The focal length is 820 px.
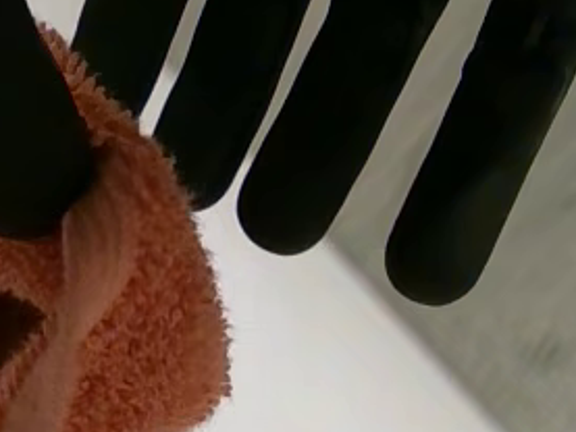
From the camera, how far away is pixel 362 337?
62.9 cm

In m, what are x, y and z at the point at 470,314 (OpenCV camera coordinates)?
(0.151, 0.084, 0.708)

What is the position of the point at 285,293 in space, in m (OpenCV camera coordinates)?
(-0.003, 0.056, 0.583)

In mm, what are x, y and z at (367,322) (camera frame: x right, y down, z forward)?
(61, 86, 661)

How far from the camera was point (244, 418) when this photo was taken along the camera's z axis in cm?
40.7

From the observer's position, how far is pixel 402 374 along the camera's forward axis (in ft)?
2.06

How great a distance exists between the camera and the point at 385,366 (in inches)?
24.14

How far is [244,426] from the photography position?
400 millimetres

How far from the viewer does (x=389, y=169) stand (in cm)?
74.6

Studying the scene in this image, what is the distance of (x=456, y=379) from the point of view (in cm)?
70.9

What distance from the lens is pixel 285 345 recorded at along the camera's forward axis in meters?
0.51

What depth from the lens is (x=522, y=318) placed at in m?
0.69
